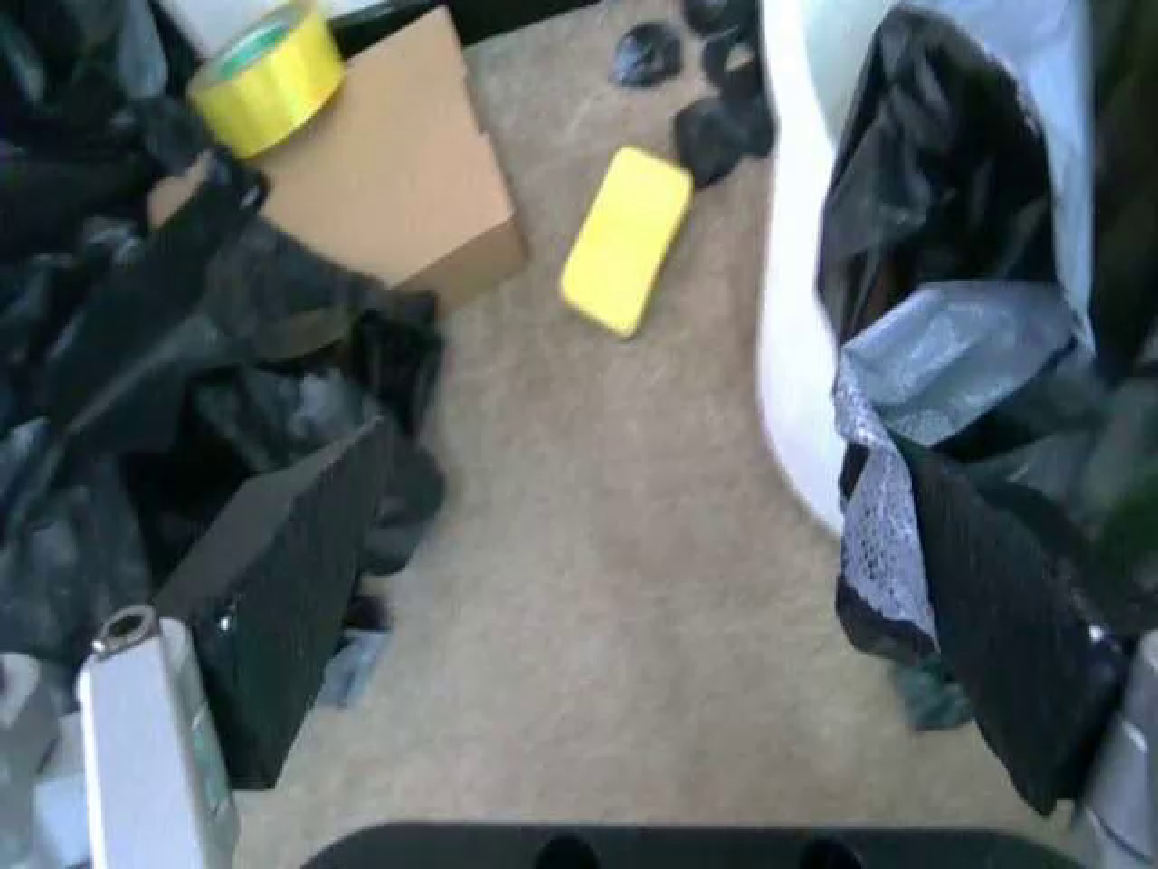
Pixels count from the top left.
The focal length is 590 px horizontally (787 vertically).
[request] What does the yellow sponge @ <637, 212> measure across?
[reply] 6.7 cm.
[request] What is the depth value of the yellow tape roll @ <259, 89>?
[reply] 46.1 cm.
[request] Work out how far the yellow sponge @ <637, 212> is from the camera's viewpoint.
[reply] 46.8 cm.
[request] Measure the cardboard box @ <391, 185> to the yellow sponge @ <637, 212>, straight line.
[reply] 20.1 cm.
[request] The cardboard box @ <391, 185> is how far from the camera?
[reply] 47.9 cm.
